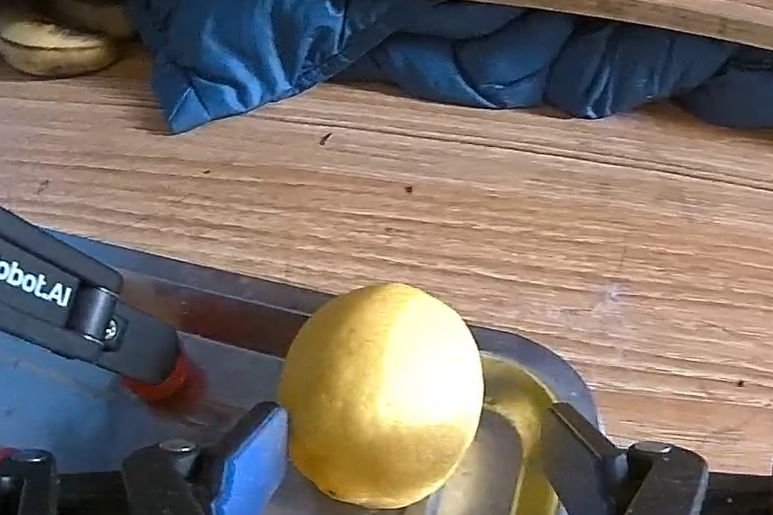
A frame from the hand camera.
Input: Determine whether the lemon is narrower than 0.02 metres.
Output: No
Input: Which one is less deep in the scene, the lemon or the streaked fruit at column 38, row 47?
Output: The lemon
